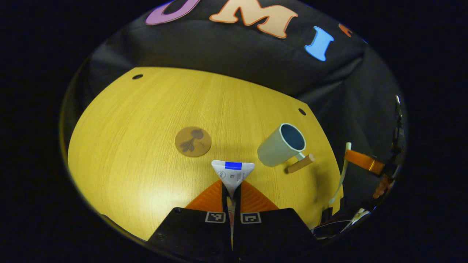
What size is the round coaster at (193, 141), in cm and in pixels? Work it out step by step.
Actual span: about 8.0 cm
Edge pixels: (174, 141), (211, 141)
Span in the image = 211 - 174 = 37 px
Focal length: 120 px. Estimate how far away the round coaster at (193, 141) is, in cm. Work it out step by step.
Depth = focal length * actual span / span in the image = 120 * 8.0 / 37 = 25.9 cm
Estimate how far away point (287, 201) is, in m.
0.216
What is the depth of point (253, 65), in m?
0.448
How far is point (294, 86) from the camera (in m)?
0.550
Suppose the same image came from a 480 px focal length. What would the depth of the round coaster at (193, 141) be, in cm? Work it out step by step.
Depth = focal length * actual span / span in the image = 480 * 8.0 / 37 = 103.8 cm
